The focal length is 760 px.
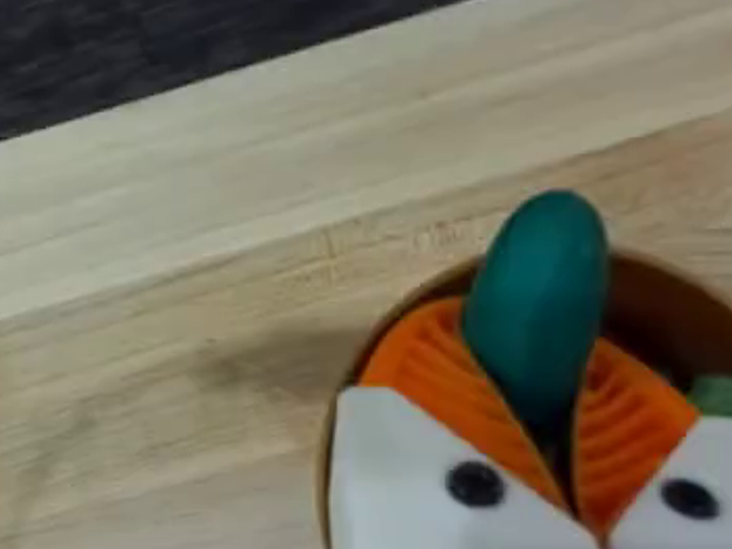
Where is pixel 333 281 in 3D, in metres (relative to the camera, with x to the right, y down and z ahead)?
(-0.014, 0.003, 0.333)

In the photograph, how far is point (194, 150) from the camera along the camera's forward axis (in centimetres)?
35.4

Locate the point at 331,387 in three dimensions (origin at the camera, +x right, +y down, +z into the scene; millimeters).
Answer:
(-15, 48, 320)

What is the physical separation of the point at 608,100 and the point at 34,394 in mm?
287

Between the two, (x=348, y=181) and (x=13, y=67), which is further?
(x=13, y=67)

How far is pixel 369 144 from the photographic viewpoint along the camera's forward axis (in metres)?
0.349

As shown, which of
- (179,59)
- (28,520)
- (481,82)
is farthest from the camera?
(179,59)

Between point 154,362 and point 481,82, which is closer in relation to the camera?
point 154,362

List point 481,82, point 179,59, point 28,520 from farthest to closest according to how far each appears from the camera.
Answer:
point 179,59
point 481,82
point 28,520

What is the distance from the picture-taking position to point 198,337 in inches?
12.97

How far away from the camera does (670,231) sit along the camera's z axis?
33.0cm

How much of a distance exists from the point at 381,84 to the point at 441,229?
7.6 centimetres

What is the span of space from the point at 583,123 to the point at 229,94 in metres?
0.162

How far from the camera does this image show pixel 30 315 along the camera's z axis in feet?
1.104

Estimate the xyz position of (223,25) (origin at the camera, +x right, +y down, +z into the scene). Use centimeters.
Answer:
(-25.0, -43.3, 132.5)

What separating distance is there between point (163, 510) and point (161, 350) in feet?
0.225

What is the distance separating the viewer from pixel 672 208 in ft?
1.093

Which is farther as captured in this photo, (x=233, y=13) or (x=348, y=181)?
(x=233, y=13)

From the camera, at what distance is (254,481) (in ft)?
1.022

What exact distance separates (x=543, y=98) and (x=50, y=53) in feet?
3.967

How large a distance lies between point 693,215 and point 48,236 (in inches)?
11.29

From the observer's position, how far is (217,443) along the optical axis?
0.317 meters

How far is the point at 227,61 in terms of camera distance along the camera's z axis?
1313 mm
